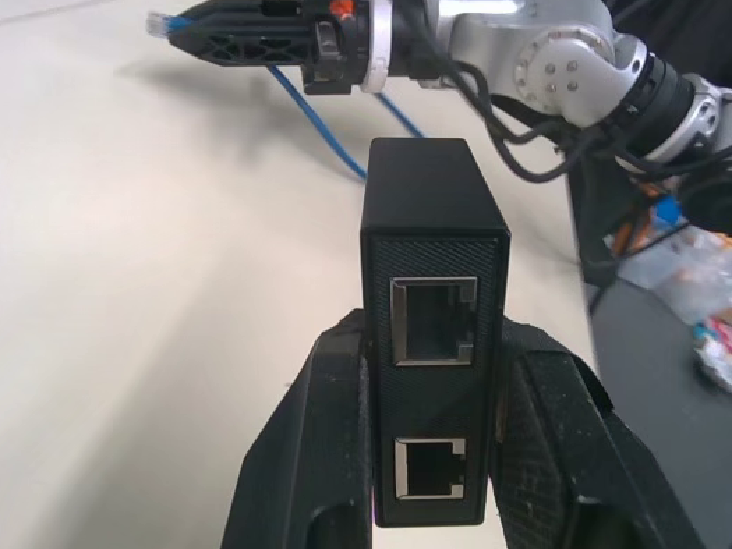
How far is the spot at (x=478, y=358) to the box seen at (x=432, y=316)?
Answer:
A straight line from the spot at (x=478, y=358) to the box seen at (x=432, y=316) would be 0.4 inches long.
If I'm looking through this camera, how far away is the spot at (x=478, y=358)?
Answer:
The camera is separated from the spot at (x=478, y=358) by 3.1 inches.
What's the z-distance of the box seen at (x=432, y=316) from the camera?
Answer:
The distance between the lens and the box seen at (x=432, y=316) is 3.0 inches.
